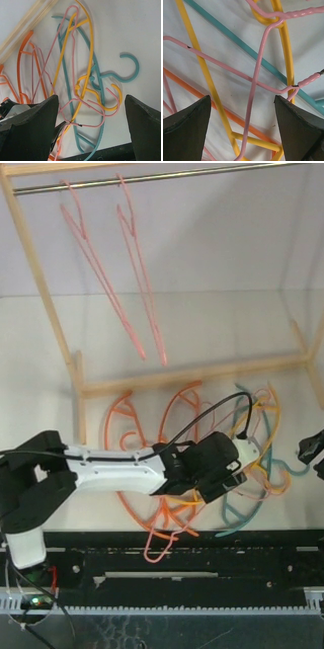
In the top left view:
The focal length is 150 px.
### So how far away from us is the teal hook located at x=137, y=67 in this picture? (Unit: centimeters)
Around 28.0 centimeters.

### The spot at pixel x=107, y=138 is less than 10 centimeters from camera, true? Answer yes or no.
no

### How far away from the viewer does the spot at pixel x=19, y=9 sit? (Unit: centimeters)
Its depth is about 48.8 centimeters.

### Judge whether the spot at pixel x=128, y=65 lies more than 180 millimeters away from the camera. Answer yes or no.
yes

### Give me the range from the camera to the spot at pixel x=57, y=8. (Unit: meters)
0.397 meters from the camera.

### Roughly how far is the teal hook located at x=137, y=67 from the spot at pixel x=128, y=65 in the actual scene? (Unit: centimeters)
Close to 1.8 centimeters.

